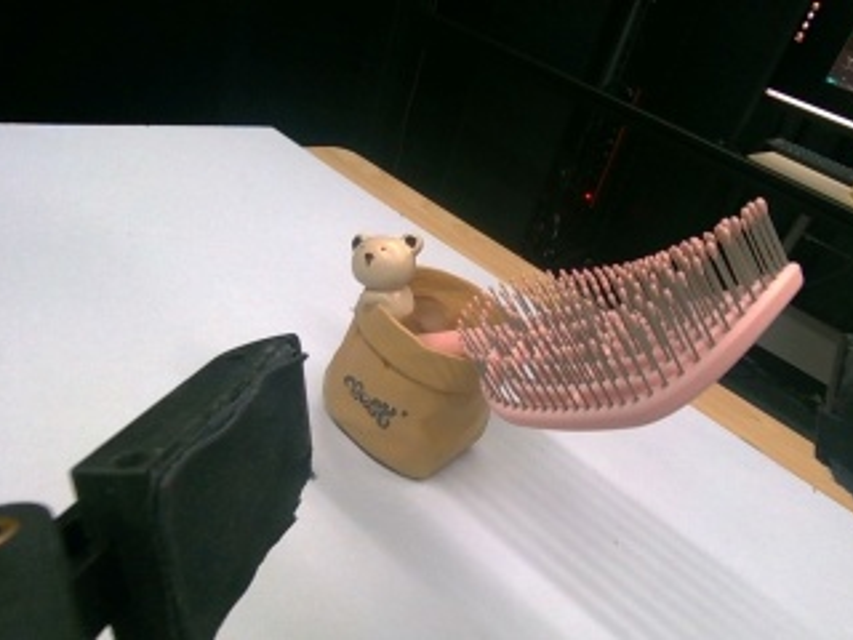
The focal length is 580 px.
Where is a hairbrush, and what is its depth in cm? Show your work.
Position in the image: (601, 342)
Opposite edges: (483, 384), (801, 277)
Apparent size = sqrt((801 - 483)^2 + (384 - 277)^2) = 336 px
Actual size ≈ 10.7 cm
Depth = focal length * actual size / apparent size = 580 * 10.7 / 336 = 18.5 cm
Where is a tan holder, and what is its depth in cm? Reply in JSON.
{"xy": [401, 390], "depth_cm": 25.3}
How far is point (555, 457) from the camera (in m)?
0.327
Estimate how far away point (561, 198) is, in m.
1.786
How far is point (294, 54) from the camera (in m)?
1.256
